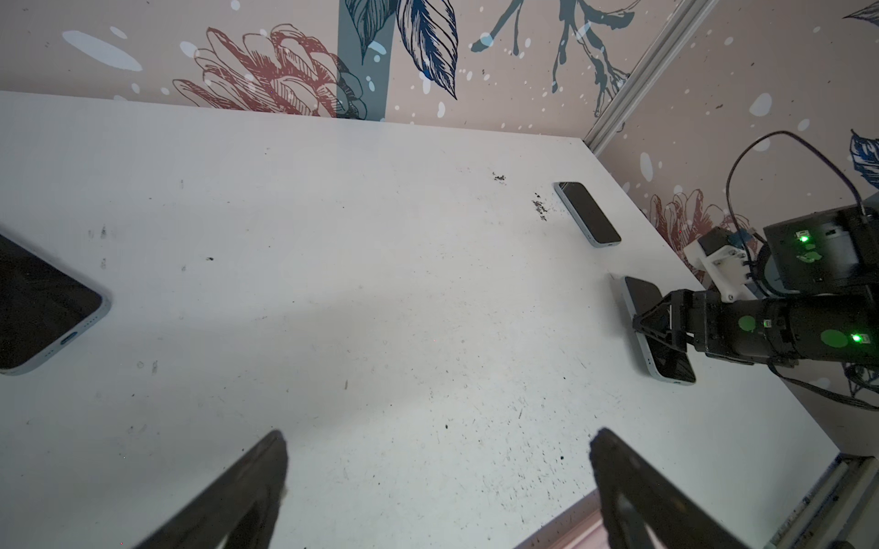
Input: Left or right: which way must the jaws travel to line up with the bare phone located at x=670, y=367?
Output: right
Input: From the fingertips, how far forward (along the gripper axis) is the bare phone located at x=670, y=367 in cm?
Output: 24.4
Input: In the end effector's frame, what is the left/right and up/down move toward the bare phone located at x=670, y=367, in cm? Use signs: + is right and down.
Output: [31.0, 20.5]
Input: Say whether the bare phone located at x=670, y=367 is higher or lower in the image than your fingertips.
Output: higher
